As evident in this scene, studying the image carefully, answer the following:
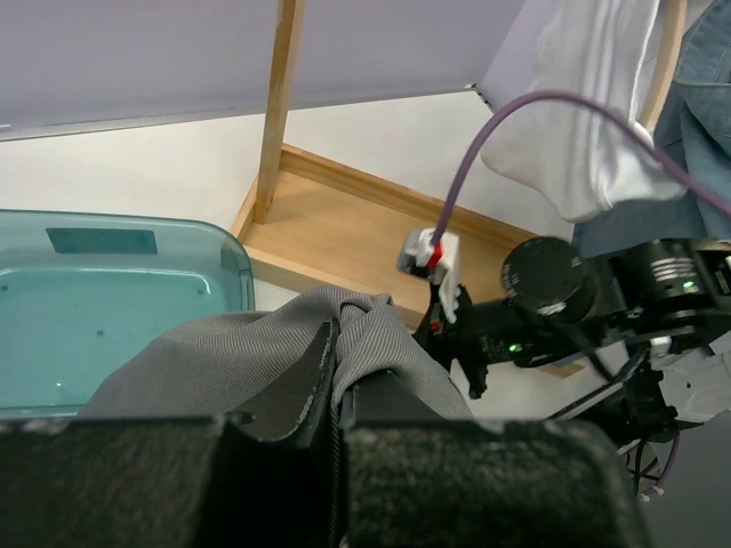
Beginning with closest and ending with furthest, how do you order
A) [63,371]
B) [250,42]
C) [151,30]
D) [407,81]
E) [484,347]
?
[484,347]
[63,371]
[151,30]
[250,42]
[407,81]

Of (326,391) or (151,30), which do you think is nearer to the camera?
(326,391)

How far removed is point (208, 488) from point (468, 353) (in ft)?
1.21

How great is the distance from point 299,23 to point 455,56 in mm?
667

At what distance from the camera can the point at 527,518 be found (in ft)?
0.10

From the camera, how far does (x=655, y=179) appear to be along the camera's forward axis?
1.318 ft

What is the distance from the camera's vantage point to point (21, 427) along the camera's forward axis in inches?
1.31

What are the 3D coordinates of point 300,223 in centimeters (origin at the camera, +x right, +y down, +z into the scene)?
(-10.2, -9.2, 74.0)

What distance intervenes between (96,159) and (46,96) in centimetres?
12.0

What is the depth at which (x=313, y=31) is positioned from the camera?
0.80m

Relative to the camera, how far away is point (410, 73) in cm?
100.2

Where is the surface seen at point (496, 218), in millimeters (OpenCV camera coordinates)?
(259, -118, 872)

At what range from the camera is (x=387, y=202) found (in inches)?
31.37

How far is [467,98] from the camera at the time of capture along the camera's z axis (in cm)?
106.1

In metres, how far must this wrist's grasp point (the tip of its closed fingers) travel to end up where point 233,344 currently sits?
0.04

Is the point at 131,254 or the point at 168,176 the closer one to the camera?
the point at 131,254

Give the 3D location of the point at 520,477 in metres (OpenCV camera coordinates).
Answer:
(0.011, 0.014, 0.031)

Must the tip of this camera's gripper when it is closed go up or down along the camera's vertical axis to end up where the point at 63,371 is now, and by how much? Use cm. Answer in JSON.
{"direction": "down", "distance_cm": 9.5}

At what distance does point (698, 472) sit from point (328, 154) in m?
0.81

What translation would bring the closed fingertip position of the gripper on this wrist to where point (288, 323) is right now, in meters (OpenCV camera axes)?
(-0.021, -0.002, 0.007)

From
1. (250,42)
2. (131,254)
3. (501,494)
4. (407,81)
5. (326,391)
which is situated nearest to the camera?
(501,494)

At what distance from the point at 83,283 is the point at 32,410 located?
171mm

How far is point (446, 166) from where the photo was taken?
0.92 metres

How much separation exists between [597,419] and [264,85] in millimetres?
821

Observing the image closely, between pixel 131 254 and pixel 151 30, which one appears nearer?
pixel 131 254

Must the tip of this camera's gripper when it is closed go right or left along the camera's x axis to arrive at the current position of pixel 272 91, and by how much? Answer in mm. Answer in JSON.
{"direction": "left", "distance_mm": 101}

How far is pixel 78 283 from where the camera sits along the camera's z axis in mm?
595
